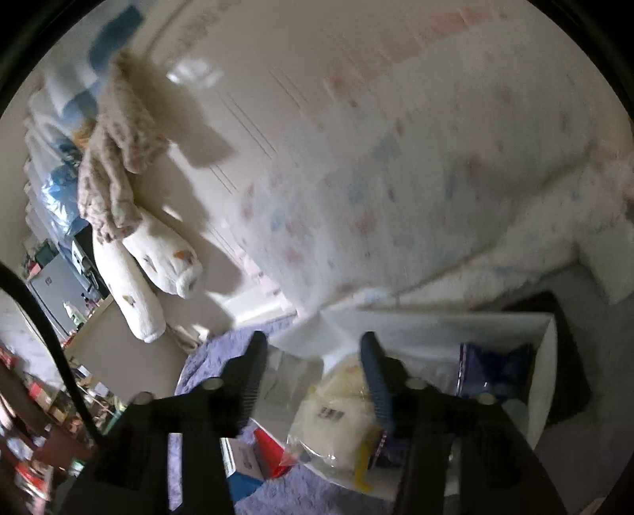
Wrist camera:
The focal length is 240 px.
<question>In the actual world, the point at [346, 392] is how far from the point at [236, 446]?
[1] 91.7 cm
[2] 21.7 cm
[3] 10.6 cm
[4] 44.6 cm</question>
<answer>[2] 21.7 cm</answer>
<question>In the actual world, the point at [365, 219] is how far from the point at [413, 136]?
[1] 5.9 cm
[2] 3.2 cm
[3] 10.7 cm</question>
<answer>[3] 10.7 cm</answer>
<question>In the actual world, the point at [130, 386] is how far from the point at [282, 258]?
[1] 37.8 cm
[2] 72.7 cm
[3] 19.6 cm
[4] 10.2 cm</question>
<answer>[2] 72.7 cm</answer>
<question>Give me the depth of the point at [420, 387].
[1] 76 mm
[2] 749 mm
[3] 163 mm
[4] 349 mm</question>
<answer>[1] 76 mm</answer>
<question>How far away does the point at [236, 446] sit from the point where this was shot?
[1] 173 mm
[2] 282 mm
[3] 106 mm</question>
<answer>[2] 282 mm</answer>
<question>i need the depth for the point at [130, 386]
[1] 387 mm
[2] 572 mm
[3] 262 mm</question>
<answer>[2] 572 mm</answer>
